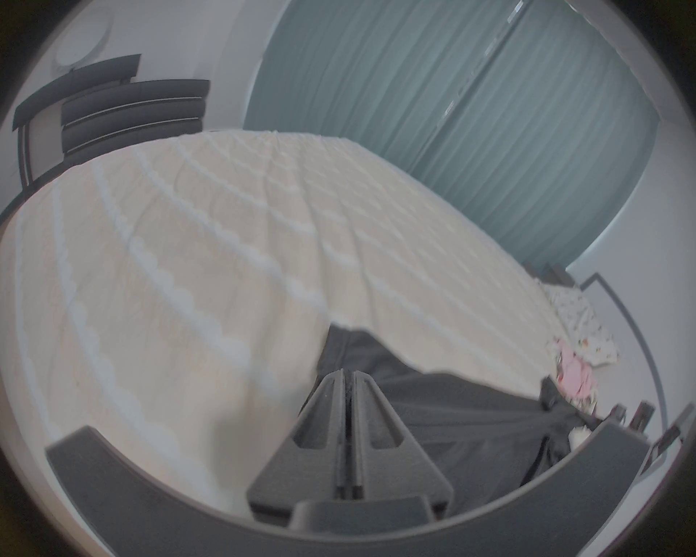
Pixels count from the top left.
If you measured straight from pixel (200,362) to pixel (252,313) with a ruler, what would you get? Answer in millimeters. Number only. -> 52
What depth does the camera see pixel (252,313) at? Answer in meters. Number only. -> 0.134
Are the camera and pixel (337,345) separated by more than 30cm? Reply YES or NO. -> NO
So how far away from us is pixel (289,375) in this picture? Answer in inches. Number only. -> 4.7
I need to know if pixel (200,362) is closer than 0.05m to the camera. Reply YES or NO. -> NO
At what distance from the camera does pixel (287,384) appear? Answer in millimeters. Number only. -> 114
